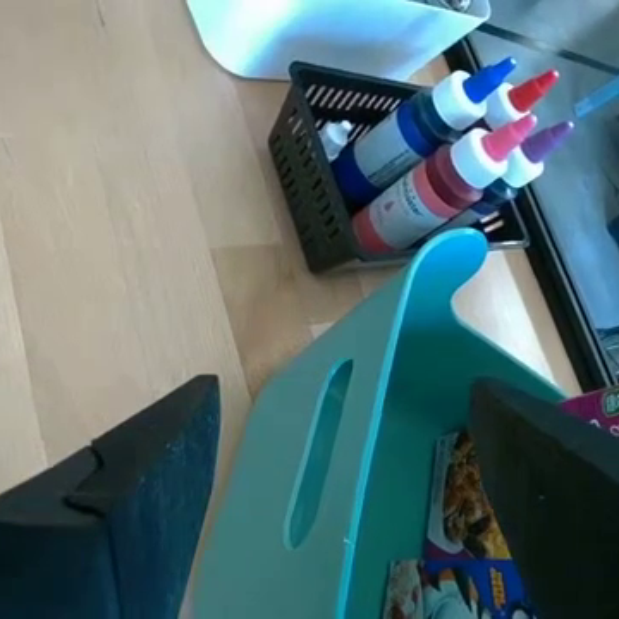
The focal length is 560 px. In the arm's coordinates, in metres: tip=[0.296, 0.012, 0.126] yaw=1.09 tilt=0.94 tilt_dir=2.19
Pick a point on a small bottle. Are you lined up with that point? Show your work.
Small bottle: pixel (444, 183)
Spot straight below the gripper: (131, 486)
Offset right in the picture: about 0.120 m
Offset up in the picture: about 0.150 m
Picture right, in the arm's axes = (cos(yaw), sin(yaw)) = (cos(1.09), sin(1.09)) = (0.462, 0.887)
Picture up, in the arm's axes = (-sin(yaw), cos(yaw)) = (-0.887, 0.462)
Move = offset right * picture right + offset up * picture up = 0.120 * (0.462, 0.887) + 0.150 * (-0.887, 0.462) = (-0.078, 0.176) m
Target = tip + move = (0.296, 0.012) + (-0.078, 0.176) = (0.218, 0.188) m
Distance to move = sqrt((-0.078)^2 + 0.176^2) = 0.193 m
Lined up (within 0.02 m)? 0.193 >= 0.02, so no
